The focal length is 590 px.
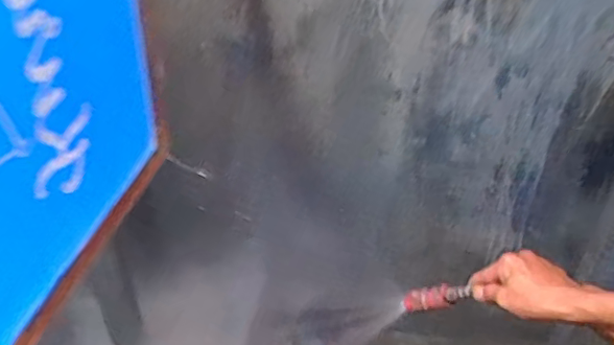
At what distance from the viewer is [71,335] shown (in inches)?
59.50

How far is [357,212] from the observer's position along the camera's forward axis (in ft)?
4.658

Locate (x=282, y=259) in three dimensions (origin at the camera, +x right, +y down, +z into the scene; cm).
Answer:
(-6.2, 22.1, 149.8)

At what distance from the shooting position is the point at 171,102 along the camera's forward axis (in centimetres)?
127.8

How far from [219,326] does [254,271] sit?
0.610ft

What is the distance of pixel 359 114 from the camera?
3.940 ft

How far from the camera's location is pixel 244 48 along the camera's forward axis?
3.636 feet

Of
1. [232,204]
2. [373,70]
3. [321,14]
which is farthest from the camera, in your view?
[232,204]

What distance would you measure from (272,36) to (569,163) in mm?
739

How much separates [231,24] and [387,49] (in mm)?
289

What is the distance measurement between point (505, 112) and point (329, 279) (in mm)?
603

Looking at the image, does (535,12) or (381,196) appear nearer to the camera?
(535,12)

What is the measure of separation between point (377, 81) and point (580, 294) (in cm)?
63.4

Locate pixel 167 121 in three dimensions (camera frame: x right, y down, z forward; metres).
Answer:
(-0.308, -0.112, 1.305)

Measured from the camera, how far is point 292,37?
1.065 metres

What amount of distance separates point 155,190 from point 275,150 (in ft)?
1.096

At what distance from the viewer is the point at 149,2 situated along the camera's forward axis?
1083 millimetres

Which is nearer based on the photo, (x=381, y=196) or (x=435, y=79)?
(x=435, y=79)

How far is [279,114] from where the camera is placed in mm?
1225

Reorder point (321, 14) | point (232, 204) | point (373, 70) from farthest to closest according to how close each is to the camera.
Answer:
point (232, 204) > point (373, 70) > point (321, 14)

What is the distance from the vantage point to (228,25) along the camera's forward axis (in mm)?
1067

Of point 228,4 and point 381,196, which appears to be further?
point 381,196

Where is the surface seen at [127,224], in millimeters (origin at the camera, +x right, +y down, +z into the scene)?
(-450, 130, 1482)
